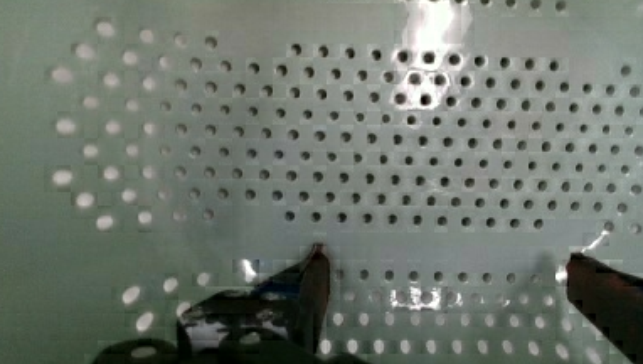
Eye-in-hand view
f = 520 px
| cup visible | No |
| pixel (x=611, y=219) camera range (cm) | 17.4 |
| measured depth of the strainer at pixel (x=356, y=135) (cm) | 17.4 |
